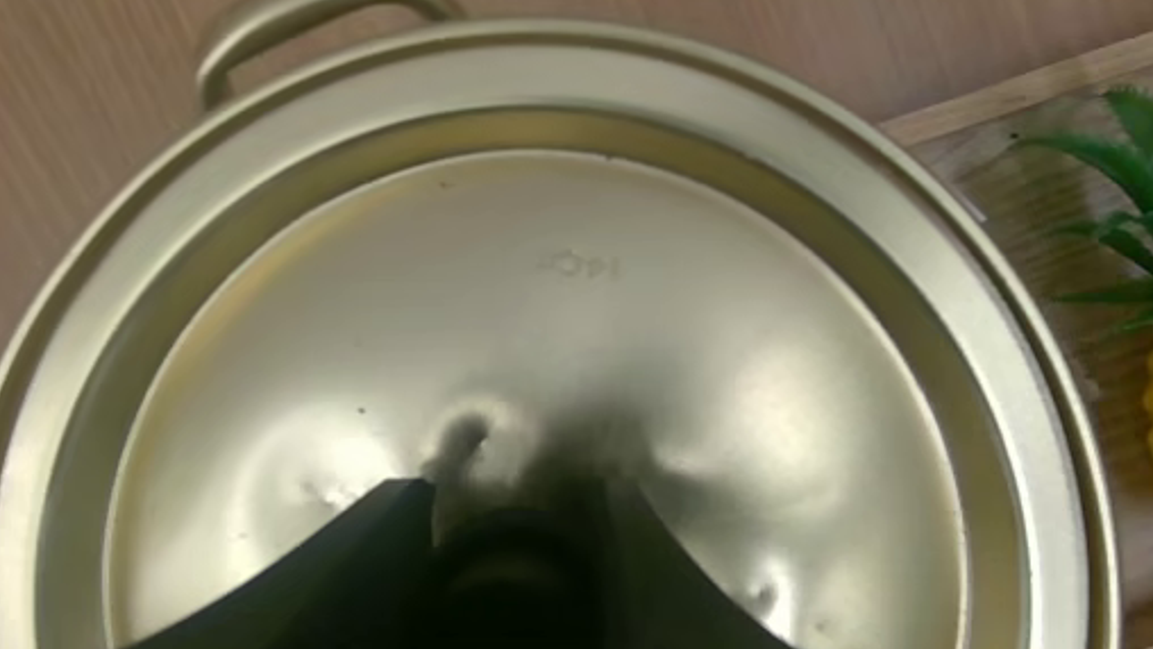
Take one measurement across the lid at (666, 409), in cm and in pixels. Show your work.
Real size ≈ 16.2 cm
Edge pixels: (18, 334), (1096, 459)
Size in the image = √((1096 − 18)² + (459 − 334)²) = 1085 px
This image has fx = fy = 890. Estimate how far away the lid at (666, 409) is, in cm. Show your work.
Distance = focal length × real size ÷ size in the image = 890 × 16.2 ÷ 1085 = 13.3 cm
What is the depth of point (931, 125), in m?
0.229
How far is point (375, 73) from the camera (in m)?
0.134
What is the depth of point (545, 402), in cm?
13.7
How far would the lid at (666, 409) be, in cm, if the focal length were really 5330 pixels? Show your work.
Distance = focal length × real size ÷ size in the image = 5330 × 16.2 ÷ 1085 = 79.6 cm
